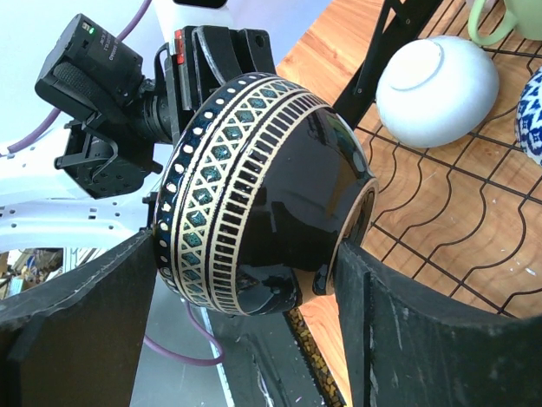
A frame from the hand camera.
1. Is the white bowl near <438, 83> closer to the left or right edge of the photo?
right
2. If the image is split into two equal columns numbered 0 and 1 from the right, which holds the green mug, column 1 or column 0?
column 0
